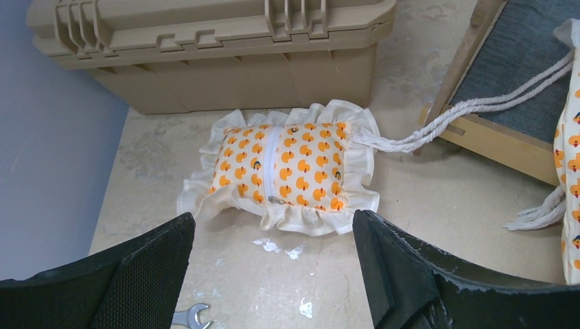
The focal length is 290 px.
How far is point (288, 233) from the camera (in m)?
0.40
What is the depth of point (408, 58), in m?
0.48
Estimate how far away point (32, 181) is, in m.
0.40
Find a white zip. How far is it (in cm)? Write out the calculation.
Location: (272, 140)
Opposite edges: (272, 127), (273, 202)
Span in the image = √((273 - 272)² + (202 - 127)²) = 75 px
Physical span ≈ 10.3 cm
Distance from the camera = focal length × physical span / span in the image = 290 × 10.3 / 75 = 39.8 cm
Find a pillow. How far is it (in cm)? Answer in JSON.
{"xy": [286, 171], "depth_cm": 36.9}
